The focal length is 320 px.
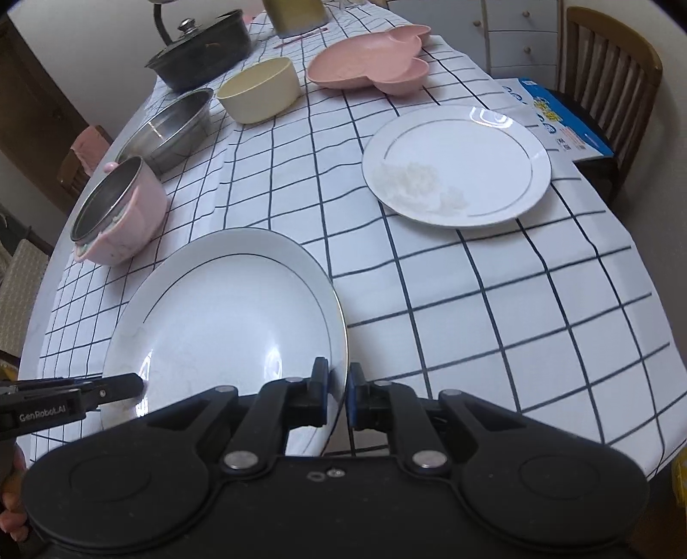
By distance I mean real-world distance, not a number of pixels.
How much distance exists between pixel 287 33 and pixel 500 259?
2.542ft

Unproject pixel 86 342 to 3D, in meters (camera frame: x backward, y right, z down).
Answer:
(-0.280, -0.287, 0.057)

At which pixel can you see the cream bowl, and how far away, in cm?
(259,92), 32.3 cm

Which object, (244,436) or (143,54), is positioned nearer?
(244,436)

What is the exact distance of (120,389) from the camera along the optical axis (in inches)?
6.63

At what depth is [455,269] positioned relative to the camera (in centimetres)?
19.5

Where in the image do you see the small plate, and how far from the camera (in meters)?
(454, 163), 0.236 meters

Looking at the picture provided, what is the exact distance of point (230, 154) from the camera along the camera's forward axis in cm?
34.7

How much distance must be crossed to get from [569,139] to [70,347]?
105.7 centimetres

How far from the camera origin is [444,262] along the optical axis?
0.200 meters

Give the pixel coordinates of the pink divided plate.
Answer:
(369, 59)

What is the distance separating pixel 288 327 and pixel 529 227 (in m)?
0.176

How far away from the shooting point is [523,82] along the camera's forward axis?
2.369 feet

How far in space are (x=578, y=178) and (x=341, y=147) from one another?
22.2 centimetres

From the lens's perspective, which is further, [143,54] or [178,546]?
[143,54]

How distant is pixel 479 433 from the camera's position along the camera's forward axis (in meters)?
0.063

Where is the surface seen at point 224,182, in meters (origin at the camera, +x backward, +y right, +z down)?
(-0.320, -0.123, -0.121)

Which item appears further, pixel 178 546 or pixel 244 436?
pixel 244 436

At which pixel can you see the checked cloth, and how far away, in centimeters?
(493, 310), 17.6 centimeters

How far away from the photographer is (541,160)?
0.664 feet

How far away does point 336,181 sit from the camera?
0.267 m
